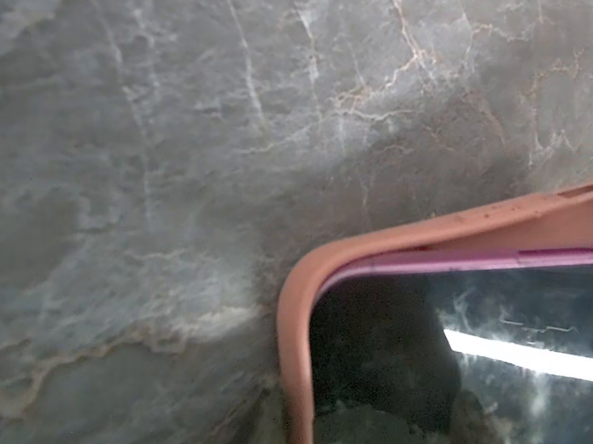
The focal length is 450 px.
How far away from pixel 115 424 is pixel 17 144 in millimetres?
47

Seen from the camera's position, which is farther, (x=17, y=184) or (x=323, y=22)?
(x=323, y=22)

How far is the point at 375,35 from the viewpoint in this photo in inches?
4.00

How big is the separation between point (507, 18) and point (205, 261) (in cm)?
11.2

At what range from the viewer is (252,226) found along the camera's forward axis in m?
0.10

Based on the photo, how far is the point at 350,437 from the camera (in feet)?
0.33

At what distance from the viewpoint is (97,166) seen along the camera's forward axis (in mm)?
78

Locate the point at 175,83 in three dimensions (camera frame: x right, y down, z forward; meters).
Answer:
(-0.021, -0.023, 0.081)

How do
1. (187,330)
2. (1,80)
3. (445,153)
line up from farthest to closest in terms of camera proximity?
(445,153) > (187,330) > (1,80)

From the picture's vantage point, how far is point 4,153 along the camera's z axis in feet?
0.23

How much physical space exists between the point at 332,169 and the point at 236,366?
0.142 ft

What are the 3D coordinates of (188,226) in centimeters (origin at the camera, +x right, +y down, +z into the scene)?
(-1.9, 0.0, 8.8)

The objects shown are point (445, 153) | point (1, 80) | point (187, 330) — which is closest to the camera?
point (1, 80)

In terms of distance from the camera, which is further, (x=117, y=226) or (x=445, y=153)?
(x=445, y=153)

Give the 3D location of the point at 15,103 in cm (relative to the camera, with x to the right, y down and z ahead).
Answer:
(-4.0, -1.7, 7.0)

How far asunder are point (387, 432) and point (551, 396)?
1.46 inches

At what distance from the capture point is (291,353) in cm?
9.4

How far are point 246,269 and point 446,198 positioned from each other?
0.06 metres

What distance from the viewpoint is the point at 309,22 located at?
3.61 inches

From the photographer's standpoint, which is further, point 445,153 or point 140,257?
point 445,153

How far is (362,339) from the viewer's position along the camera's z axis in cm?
9.4

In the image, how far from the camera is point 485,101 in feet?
0.42
